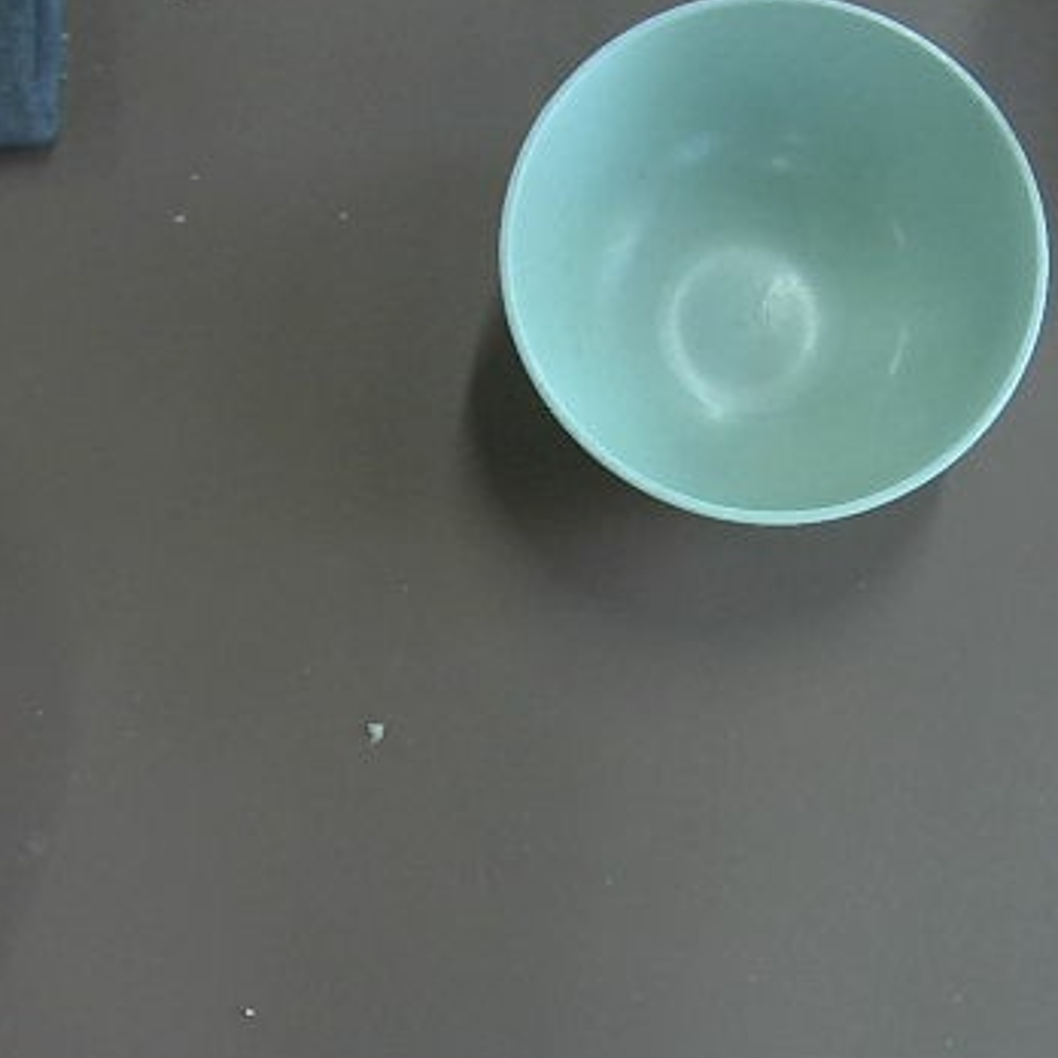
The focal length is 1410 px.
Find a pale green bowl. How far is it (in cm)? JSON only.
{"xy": [776, 253], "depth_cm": 39.0}
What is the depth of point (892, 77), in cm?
35.6
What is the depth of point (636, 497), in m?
0.396
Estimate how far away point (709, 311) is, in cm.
39.0
